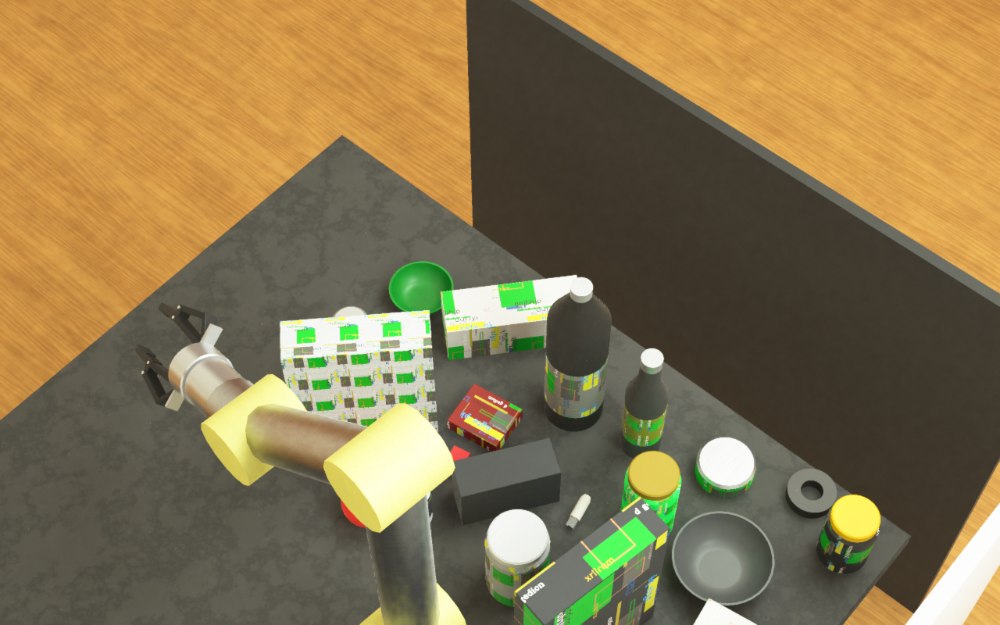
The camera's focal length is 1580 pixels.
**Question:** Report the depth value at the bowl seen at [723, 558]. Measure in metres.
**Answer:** 2.20 meters

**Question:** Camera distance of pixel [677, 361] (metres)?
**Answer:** 3.04 meters

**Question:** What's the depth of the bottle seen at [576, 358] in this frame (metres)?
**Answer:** 2.15 meters

